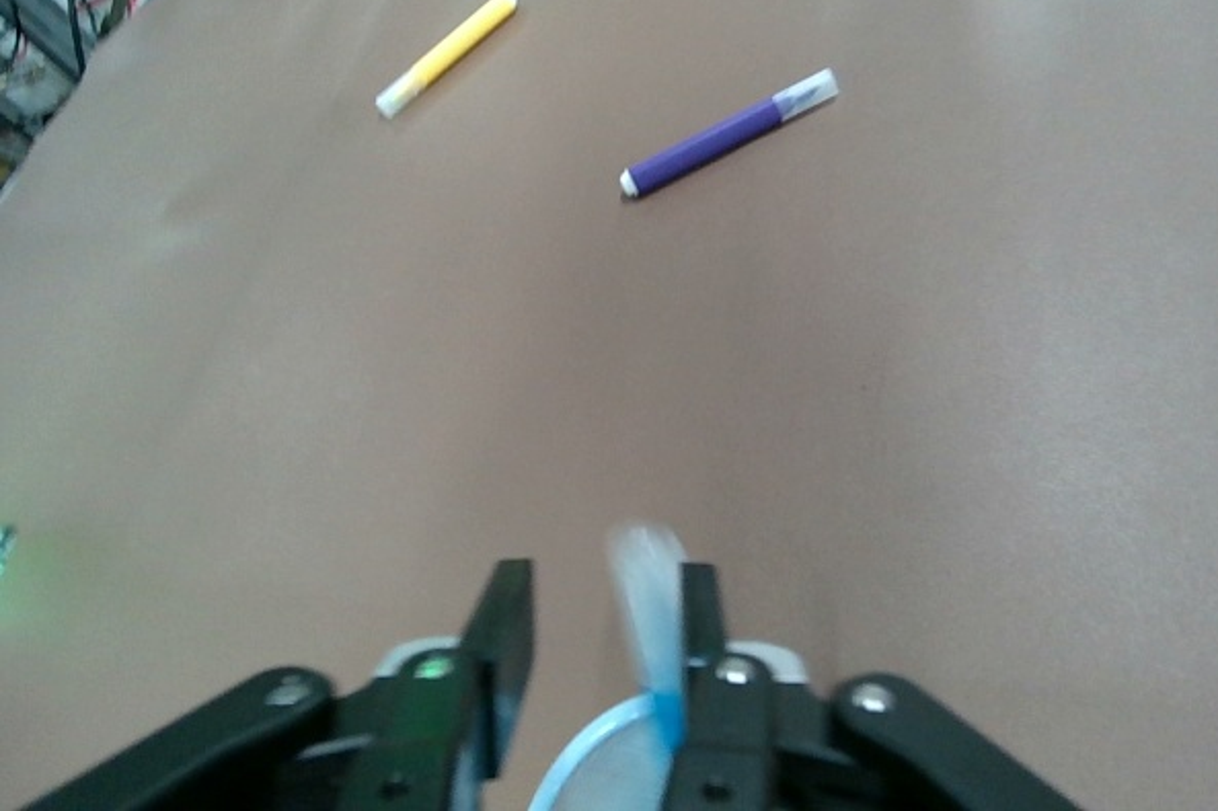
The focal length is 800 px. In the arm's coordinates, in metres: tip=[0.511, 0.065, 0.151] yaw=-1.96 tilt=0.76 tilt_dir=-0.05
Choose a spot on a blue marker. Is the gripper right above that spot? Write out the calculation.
Blue marker: at (654, 616)
Where the gripper would land: (762, 712)
Offset right in the image ≈ -0.008 m
Offset up in the image ≈ 0.013 m
Image right, in the arm's axes = (cos(yaw), sin(yaw)) = (cos(-1.96), sin(-1.96)) = (-0.379, -0.925)
Image up, in the arm's axes = (-sin(yaw), cos(yaw)) = (0.925, -0.379)
Move = offset right × image right + offset up × image up = -0.008 × (-0.379, -0.925) + 0.013 × (0.925, -0.379) = (0.015, 0.002) m
Goal = tip + move = (0.511, 0.065) + (0.015, 0.002) = (0.526, 0.067) m
Distance to move = √(0.015² + 0.002²) = 0.015 m
Lined up (within 0.02 m)? 0.015 < 0.02, so yes
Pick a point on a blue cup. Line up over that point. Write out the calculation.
Blue cup: at (604, 758)
Where the gripper would land: (762, 712)
Offset right in the image ≈ -0.026 m
Offset up in the image ≈ -0.021 m
Image right, in the arm's axes = (cos(yaw), sin(yaw)) = (cos(-1.96), sin(-1.96)) = (-0.379, -0.925)
Image up, in the arm's axes = (-sin(yaw), cos(yaw)) = (0.925, -0.379)
Move = offset right × image right + offset up × image up = -0.026 × (-0.379, -0.925) + (-0.021) × (0.925, -0.379) = (-0.010, 0.032) m
Goal = tip + move = (0.511, 0.065) + (-0.010, 0.032) = (0.501, 0.097) m
Distance to move = √((-0.010)² + 0.032²) = 0.034 m
Lined up already (within 0.02 m)? 0.034 ≥ 0.02, so no
